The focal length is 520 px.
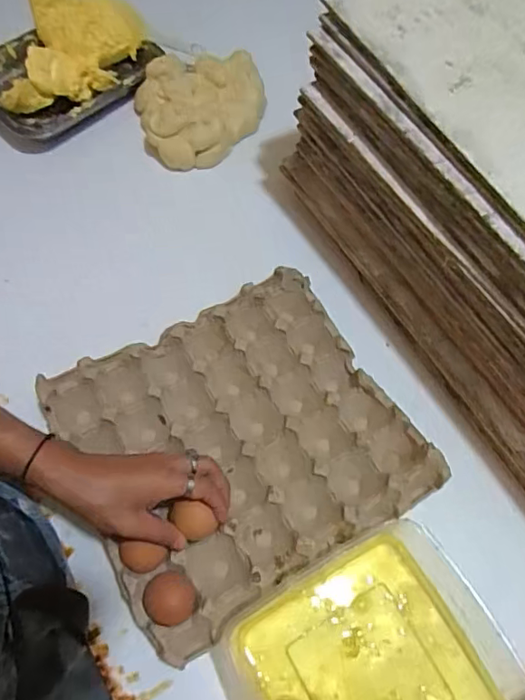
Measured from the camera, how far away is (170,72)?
0.744 m

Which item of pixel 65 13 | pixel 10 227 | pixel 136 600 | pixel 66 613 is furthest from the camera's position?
pixel 10 227

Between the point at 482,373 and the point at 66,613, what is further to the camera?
the point at 482,373

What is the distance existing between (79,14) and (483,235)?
675 mm

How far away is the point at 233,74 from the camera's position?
2.464 feet

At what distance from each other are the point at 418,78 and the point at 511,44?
0.355 ft

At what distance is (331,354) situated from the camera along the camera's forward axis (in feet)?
1.884

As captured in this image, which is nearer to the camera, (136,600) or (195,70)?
(136,600)

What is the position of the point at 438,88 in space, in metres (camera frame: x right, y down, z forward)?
(0.155, -0.231, 0.457)

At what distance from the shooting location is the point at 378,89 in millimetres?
465

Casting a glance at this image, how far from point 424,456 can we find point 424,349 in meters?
0.129

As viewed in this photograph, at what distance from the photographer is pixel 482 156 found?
427mm

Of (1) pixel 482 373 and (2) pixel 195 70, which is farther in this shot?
(2) pixel 195 70

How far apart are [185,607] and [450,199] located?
411mm

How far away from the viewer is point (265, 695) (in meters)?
0.447

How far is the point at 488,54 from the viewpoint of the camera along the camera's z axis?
0.476 m

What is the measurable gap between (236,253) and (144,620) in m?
1.061

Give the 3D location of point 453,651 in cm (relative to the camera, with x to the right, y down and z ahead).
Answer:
(17.3, 27.3, 46.8)

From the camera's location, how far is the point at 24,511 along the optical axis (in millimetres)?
453

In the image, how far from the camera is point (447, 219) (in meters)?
0.459

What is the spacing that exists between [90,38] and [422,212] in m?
0.596

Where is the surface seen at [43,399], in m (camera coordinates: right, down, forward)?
(-0.217, 0.049, 0.514)

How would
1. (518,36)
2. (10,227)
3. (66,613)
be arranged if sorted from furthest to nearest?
1. (10,227)
2. (518,36)
3. (66,613)
